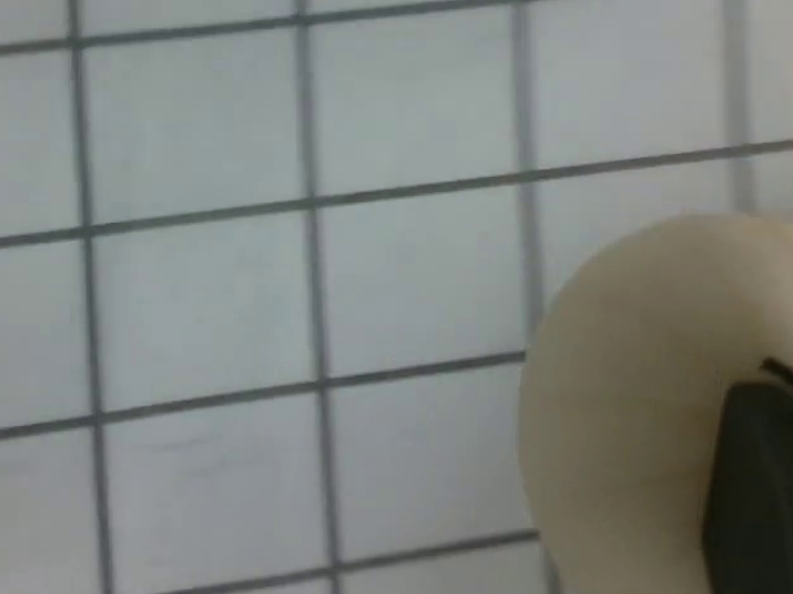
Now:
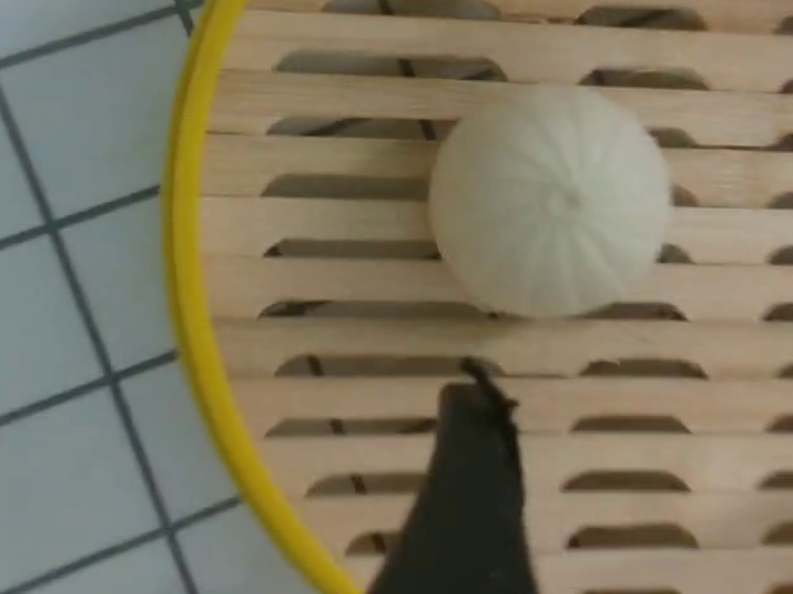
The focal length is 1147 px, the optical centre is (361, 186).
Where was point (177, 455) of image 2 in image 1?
out of view
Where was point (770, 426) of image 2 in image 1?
out of view
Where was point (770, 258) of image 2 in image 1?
out of view
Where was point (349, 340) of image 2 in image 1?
out of view
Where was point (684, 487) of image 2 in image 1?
out of view
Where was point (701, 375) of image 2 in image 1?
out of view
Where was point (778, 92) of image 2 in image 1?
out of view
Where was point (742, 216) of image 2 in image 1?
out of view
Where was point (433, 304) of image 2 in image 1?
out of view
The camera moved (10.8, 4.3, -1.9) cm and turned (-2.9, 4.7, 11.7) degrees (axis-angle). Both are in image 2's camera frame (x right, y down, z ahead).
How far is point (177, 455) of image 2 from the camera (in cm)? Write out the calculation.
Same point in image 1: out of view, so can't triangulate
Depth ≈ 29.2 cm
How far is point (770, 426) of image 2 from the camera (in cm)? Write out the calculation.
Same point in image 1: out of view, so can't triangulate
Depth ≈ 28.5 cm
